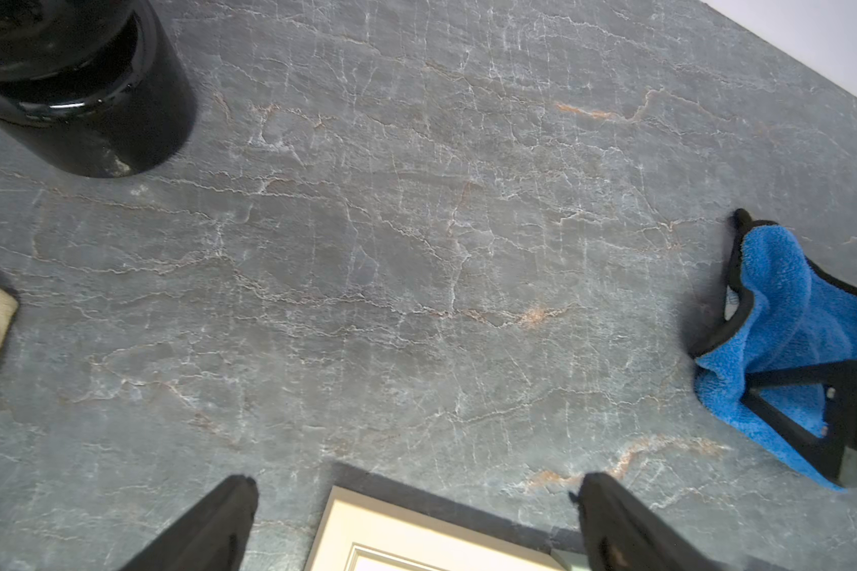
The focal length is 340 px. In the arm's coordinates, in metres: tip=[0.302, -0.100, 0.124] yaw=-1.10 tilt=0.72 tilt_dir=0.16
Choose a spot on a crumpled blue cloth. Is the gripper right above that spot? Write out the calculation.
Crumpled blue cloth: at (788, 316)
Where the gripper would land: (358, 432)
Gap right in the picture ≈ 0.318 m
Gap up in the picture ≈ 0.071 m
Picture right, in the arm's axes = (cos(yaw), sin(yaw)) = (cos(-1.10), sin(-1.10)) = (0.454, -0.891)
Picture up, in the arm's axes = (-sin(yaw), cos(yaw)) = (0.891, 0.454)
Move = gap right · picture right + gap up · picture up = 0.318 · (0.454, -0.891) + 0.071 · (0.891, 0.454) = (0.208, -0.251) m
Target = tip + move = (0.302, -0.100) + (0.208, -0.251) = (0.510, -0.351) m
Distance to move = √(0.208² + (-0.251)²) = 0.326 m
Lined up (within 0.02 m)? 0.326 ≥ 0.02, so no
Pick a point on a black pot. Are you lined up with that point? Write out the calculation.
Black pot: at (76, 105)
Where the gripper would land: (358, 432)
Gap right in the picture ≈ -0.132 m
Gap up in the picture ≈ 0.138 m
Picture right, in the arm's axes = (cos(yaw), sin(yaw)) = (cos(-1.10), sin(-1.10)) = (0.454, -0.891)
Picture up, in the arm's axes = (-sin(yaw), cos(yaw)) = (0.891, 0.454)
Move = gap right · picture right + gap up · picture up = -0.132 · (0.454, -0.891) + 0.138 · (0.891, 0.454) = (0.063, 0.180) m
Target = tip + move = (0.302, -0.100) + (0.063, 0.180) = (0.365, 0.080) m
Distance to move = √(0.063² + 0.180²) = 0.191 m
Lined up (within 0.02 m)? 0.191 ≥ 0.02, so no
